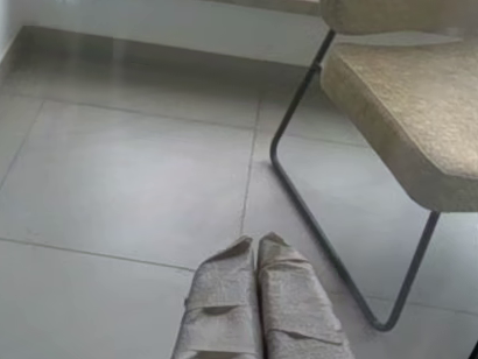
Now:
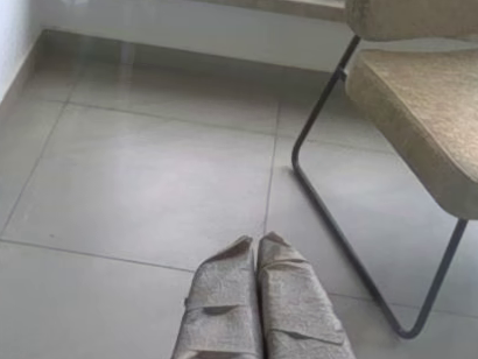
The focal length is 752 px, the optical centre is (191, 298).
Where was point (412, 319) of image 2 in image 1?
[387, 312]
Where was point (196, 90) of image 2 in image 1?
[176, 85]
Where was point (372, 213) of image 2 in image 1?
[348, 207]
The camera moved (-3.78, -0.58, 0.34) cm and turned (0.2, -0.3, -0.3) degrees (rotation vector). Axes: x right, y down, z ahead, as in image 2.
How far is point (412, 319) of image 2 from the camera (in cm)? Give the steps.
In image 1: (387, 312)
Lens distortion: small
With the camera's turn undone = (387, 312) rotated by (-0.2, 0.3, 0.3) degrees = (391, 316)
Shift in x = 391 - 412 = -21 px
Pixels from centre = 391 - 191 = 200 px
Depth = (focal length × move right - pixels from centre × move ahead) / shift = (752 × (-3.78) - 200 × 0.34) / (-21) = (-2842.56 - 68) / (-21) = -2910.56 / (-21) = 138.6 cm
